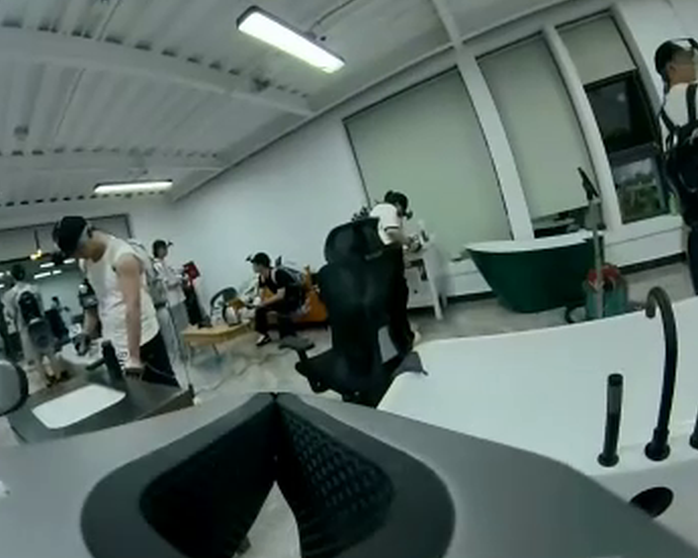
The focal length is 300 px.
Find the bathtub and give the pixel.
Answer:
[581,385]

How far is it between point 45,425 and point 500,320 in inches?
118.11

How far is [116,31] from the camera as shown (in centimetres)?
119.6

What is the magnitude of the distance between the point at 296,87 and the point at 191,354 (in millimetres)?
3543

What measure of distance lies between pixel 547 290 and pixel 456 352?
70.35 inches

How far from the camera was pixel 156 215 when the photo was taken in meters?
4.29

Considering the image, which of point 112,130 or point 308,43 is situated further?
point 112,130

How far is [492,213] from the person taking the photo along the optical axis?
125.33 inches

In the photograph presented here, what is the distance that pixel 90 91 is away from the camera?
1608mm

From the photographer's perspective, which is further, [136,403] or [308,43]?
[308,43]

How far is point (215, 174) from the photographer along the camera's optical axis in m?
4.56

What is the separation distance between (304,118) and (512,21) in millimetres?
2601

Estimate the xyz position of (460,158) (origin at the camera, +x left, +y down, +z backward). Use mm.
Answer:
(-1240, -1259, -3158)

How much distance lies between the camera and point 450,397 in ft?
3.27

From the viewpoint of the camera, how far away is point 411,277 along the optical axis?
3.13m

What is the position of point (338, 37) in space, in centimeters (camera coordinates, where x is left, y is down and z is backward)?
(-0.4, -214.8, -226.1)

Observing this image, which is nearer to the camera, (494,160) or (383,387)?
(383,387)

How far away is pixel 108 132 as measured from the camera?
7.481 feet
